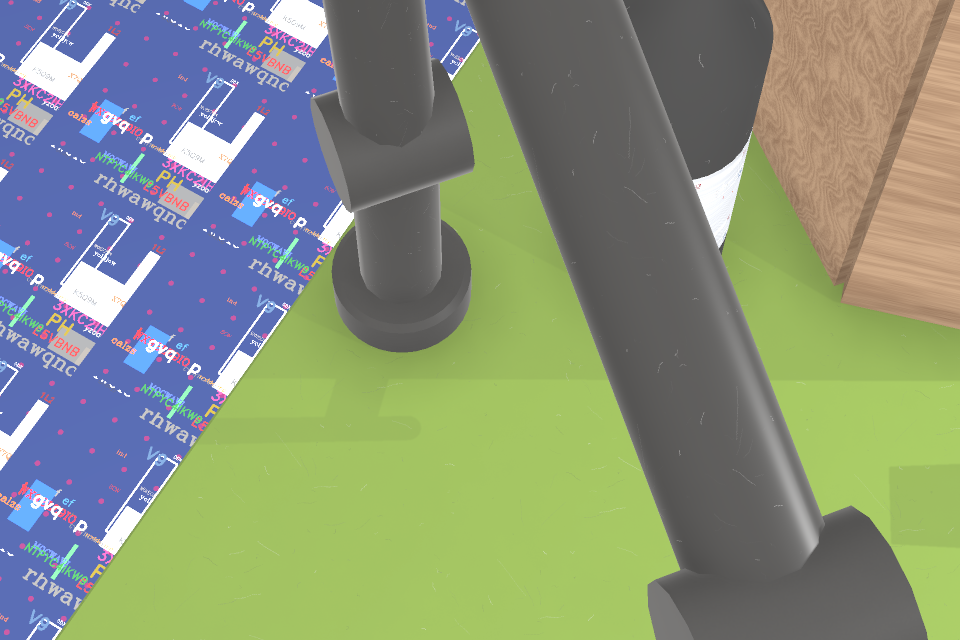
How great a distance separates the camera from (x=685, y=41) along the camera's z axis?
983 millimetres

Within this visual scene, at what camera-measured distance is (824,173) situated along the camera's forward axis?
1.170 m

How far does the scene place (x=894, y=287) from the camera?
117.9cm

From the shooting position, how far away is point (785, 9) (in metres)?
1.140

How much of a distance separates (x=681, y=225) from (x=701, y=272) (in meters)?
0.016

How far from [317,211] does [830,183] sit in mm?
848

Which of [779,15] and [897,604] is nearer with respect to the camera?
[897,604]

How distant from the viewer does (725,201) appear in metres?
1.124

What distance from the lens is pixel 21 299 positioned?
1.895 metres

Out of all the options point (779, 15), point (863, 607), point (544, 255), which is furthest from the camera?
point (544, 255)

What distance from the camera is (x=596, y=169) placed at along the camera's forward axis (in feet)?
2.051

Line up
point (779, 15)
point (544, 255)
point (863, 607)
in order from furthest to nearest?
point (544, 255) → point (779, 15) → point (863, 607)

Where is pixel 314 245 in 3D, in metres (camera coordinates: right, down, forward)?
(-0.157, -0.071, 1.920)

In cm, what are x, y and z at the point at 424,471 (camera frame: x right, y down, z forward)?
(-3.2, 8.7, 116.9)

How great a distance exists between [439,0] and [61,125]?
395 mm

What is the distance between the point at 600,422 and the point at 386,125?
26.4 cm

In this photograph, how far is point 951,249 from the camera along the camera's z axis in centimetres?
112.5

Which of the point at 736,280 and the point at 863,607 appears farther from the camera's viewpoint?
the point at 736,280

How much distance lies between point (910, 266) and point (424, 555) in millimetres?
321

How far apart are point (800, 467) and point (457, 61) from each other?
1.416 meters

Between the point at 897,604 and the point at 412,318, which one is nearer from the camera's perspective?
the point at 897,604

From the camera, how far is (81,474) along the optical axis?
5.975 ft

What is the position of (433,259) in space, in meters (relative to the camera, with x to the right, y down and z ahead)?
(-0.026, -0.034, 1.148)
